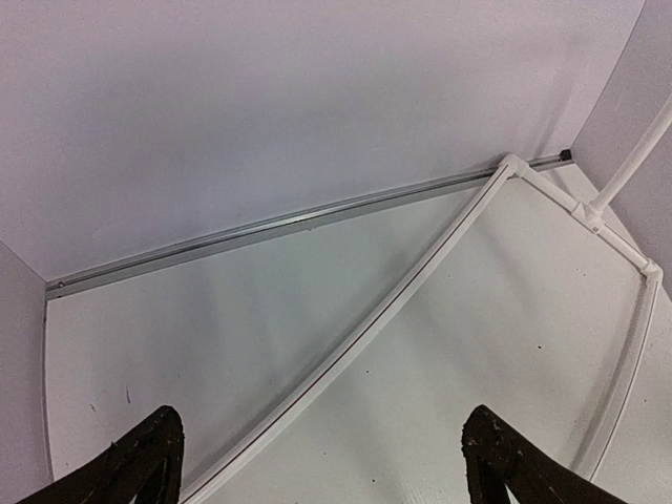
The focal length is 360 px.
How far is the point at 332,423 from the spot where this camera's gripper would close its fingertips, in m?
0.35

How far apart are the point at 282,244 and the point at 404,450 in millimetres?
344

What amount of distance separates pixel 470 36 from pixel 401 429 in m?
0.52

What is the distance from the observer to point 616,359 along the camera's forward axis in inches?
16.88

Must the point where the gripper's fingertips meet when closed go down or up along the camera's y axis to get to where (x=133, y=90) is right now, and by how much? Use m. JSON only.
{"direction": "up", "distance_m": 0.225}

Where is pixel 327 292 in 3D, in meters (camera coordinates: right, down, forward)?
(0.000, 0.066, 0.503)

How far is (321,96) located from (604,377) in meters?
0.59

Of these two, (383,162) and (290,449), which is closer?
(290,449)

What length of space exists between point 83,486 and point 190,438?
0.41m

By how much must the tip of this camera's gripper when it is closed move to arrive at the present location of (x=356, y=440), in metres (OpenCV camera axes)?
(0.035, 0.185, 0.297)

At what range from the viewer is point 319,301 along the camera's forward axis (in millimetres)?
494

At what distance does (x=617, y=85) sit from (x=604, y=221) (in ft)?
0.96

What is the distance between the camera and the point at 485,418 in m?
0.08

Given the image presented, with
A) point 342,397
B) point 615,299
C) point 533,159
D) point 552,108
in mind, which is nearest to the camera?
point 342,397

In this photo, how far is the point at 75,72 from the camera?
11.32 inches

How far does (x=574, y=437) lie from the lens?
371 mm

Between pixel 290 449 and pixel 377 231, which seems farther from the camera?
pixel 377 231

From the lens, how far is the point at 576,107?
583mm

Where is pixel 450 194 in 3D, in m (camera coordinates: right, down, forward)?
(0.221, -0.091, 0.609)

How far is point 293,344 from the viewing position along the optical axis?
45.9cm

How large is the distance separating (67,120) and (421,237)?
20.73 inches

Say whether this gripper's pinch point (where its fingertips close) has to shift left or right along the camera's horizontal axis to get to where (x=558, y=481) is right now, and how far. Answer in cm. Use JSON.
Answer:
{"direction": "right", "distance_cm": 4.8}

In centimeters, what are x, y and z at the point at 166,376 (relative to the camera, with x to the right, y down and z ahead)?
(-21.8, 17.7, 42.9)

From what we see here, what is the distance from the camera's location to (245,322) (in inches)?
18.74

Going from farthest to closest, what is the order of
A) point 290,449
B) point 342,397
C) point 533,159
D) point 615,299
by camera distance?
1. point 533,159
2. point 615,299
3. point 342,397
4. point 290,449

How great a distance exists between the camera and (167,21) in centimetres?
28.8

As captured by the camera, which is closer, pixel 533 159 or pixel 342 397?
pixel 342 397
